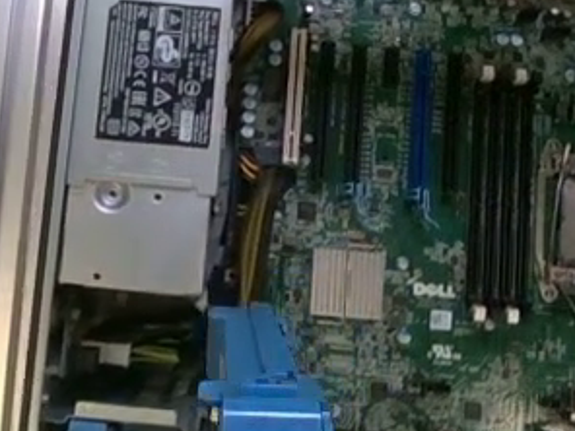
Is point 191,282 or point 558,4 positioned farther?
point 558,4

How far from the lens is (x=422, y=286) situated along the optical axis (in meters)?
0.488

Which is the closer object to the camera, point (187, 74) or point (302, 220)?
point (187, 74)

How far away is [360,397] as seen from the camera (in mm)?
481

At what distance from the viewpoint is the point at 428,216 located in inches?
18.89

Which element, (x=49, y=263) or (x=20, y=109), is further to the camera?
(x=20, y=109)

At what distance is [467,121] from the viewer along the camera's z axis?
499 mm

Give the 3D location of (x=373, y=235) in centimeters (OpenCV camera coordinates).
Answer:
(5.3, 1.2, 48.7)

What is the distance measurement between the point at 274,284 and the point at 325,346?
0.160 feet

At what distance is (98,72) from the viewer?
33.1cm

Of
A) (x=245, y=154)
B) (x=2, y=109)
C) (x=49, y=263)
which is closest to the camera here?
(x=49, y=263)

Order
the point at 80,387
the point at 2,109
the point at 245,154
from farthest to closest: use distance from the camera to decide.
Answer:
the point at 2,109 > the point at 245,154 > the point at 80,387

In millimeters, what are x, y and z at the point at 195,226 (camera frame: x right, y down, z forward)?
(-40, 4, 332)

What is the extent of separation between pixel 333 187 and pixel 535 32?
0.552 ft

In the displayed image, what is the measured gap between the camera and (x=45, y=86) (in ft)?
1.611

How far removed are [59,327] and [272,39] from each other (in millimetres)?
242

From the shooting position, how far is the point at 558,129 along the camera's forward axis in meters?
0.505

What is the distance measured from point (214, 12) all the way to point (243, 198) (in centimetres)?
14.1

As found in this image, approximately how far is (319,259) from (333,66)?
0.400ft

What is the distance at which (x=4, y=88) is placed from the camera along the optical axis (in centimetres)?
48.8

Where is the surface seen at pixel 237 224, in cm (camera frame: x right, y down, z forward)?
(-2.9, 0.5, 44.6)

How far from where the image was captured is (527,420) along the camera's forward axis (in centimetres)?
49.0
